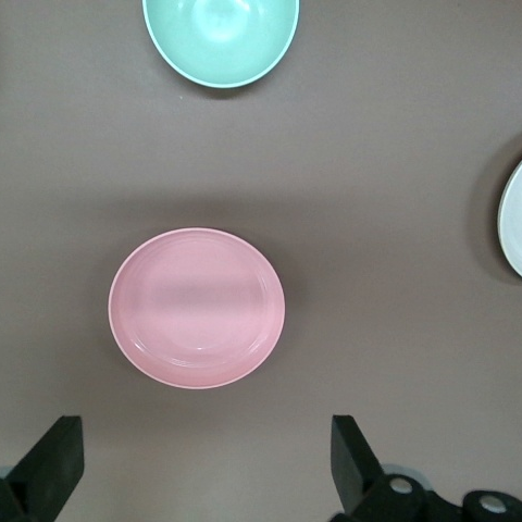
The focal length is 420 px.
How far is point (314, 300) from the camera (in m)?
0.511
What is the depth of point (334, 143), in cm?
45.7
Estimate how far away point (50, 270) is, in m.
0.476
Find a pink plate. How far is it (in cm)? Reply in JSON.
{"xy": [196, 299], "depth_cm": 49.6}
